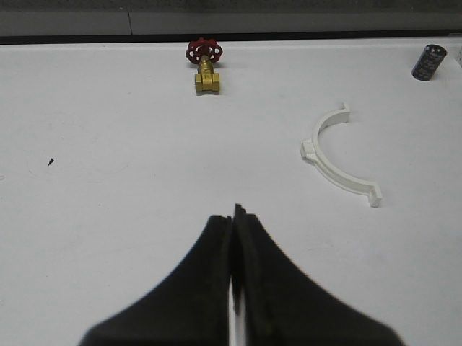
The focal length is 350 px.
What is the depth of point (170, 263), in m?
0.344
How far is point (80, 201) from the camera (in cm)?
37.9
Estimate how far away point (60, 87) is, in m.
0.485
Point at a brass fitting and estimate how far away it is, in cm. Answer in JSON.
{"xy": [207, 81], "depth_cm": 48.1}
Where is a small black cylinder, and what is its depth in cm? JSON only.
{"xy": [434, 53], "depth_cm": 50.7}
